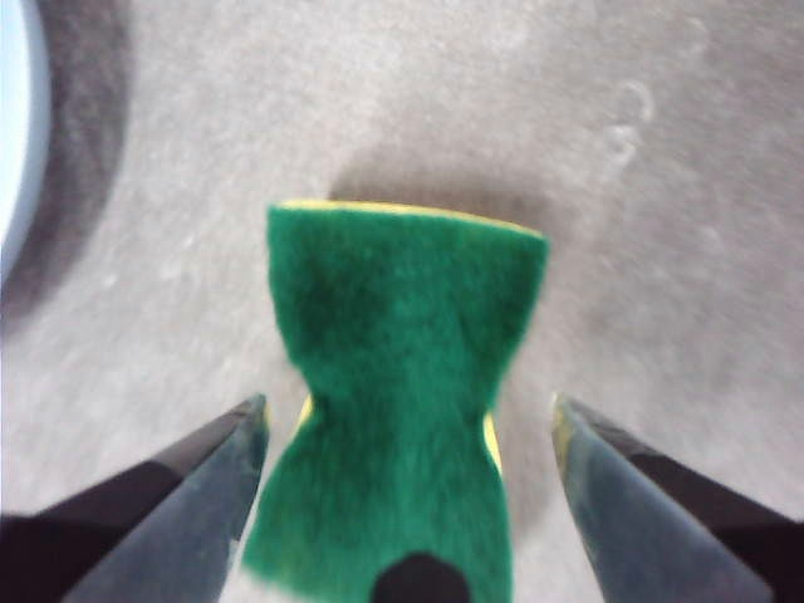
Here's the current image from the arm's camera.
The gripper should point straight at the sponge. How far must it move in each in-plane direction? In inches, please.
left by 0.1; up by 1.0
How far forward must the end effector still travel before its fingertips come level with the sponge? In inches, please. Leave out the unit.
0.2
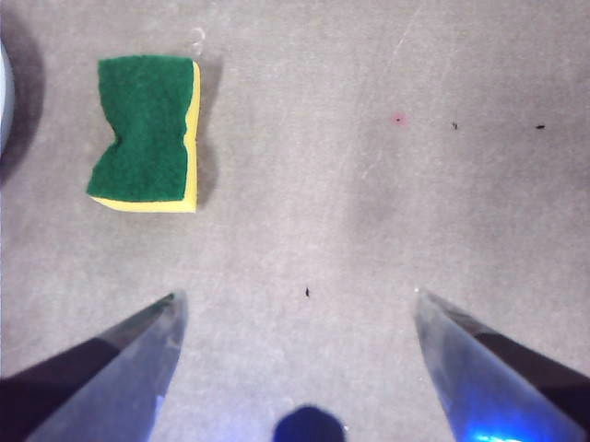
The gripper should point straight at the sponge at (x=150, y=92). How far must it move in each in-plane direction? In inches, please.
left by 4.0; up by 2.0
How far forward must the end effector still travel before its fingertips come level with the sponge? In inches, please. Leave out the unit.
7.0
